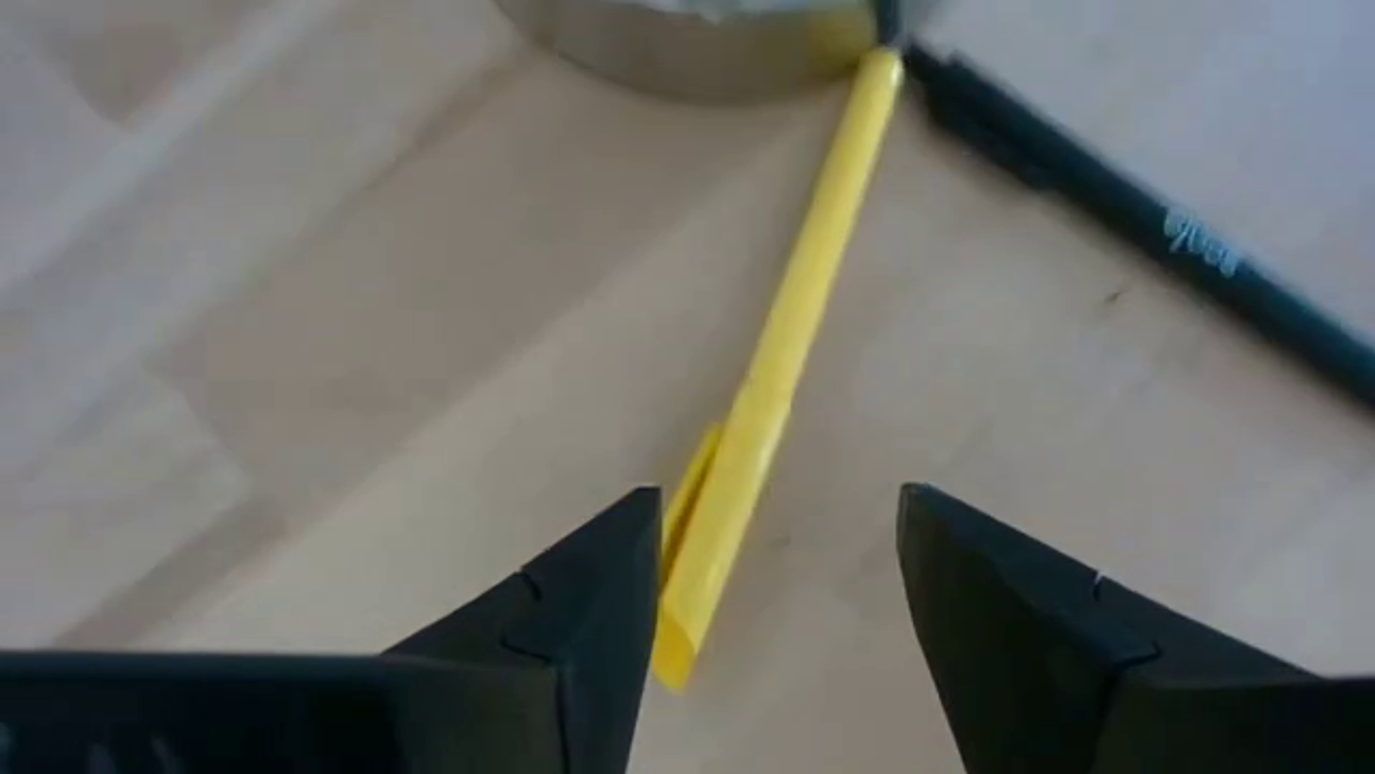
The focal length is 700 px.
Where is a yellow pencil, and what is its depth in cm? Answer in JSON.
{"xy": [727, 471], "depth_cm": 14.4}
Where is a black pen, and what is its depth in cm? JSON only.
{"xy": [976, 110], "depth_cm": 14.8}
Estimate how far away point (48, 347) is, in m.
0.147
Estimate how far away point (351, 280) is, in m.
0.149
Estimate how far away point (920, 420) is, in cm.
15.1
